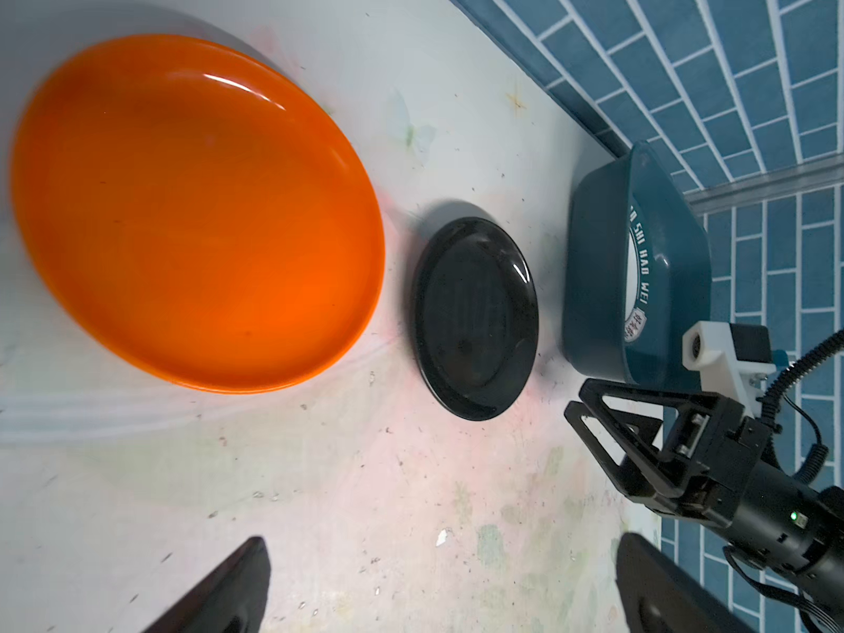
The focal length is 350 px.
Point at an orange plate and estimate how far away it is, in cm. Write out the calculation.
Pixel: (199, 216)
Edges: (98, 340), (297, 88)
Size in pixels = √((297 − 98)² + (340 − 88)²) = 321 px
True size ≈ 14.5 cm
Distance = focal length × true size / size in pixels = 350 × 14.5 / 321 = 15.8 cm
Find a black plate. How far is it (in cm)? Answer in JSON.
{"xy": [473, 288], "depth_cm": 29.3}
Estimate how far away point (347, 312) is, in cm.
21.5
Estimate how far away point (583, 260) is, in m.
0.378
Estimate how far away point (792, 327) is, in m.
0.564
